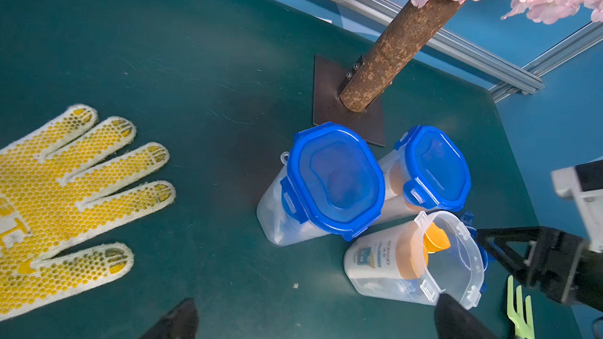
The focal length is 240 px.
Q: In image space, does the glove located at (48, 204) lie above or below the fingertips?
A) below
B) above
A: B
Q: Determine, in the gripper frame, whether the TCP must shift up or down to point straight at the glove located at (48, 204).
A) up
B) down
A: B
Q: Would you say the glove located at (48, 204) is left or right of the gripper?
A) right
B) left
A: B
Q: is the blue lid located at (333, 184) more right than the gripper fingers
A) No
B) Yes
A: B
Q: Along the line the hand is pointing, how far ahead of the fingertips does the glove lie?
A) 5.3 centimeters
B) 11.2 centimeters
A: B
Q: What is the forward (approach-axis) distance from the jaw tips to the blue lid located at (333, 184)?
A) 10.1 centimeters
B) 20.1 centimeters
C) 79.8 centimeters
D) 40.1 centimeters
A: A
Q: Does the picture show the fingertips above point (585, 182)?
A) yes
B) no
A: B
